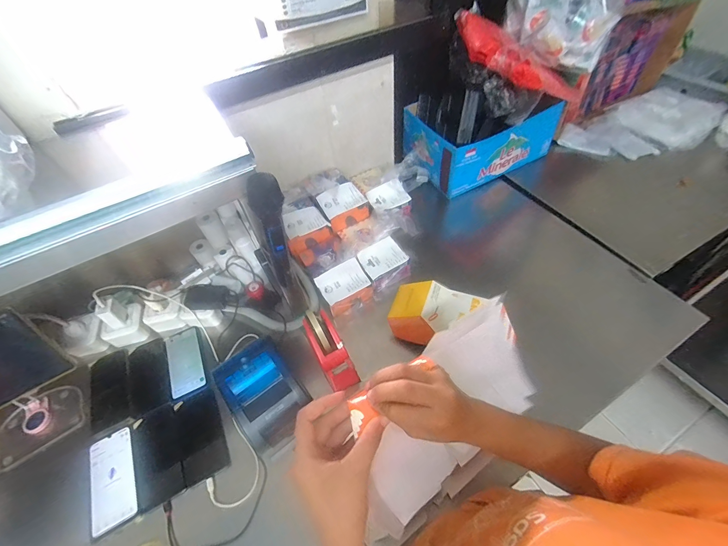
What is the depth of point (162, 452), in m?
0.616
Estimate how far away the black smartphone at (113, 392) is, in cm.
70.1
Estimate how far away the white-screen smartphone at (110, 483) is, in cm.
59.5
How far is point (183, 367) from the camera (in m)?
0.720
